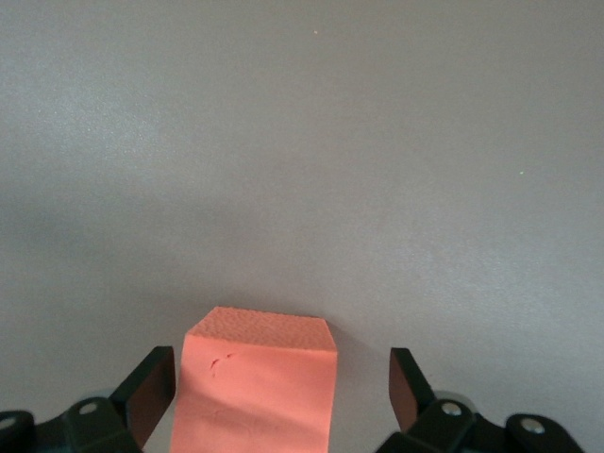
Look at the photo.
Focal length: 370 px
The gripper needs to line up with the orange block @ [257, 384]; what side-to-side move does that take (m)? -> left by 0.007 meters
